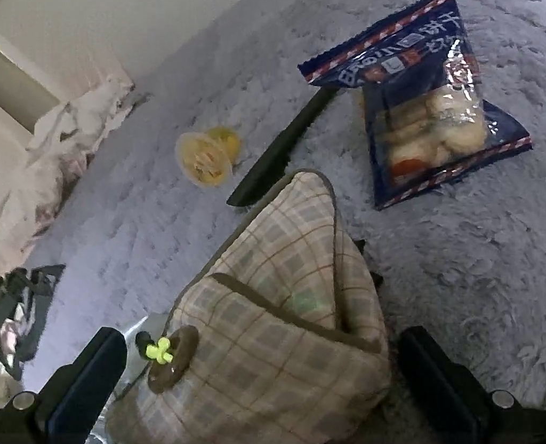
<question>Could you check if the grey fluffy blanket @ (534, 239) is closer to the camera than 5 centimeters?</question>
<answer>no</answer>
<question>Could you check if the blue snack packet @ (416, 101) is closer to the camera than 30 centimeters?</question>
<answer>yes</answer>
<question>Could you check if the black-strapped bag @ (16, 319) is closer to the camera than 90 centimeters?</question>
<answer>yes</answer>
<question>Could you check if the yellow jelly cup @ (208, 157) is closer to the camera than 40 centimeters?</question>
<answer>yes</answer>
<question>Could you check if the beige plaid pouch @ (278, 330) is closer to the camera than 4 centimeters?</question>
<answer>no</answer>
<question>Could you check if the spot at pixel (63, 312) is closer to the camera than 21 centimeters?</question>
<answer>no</answer>
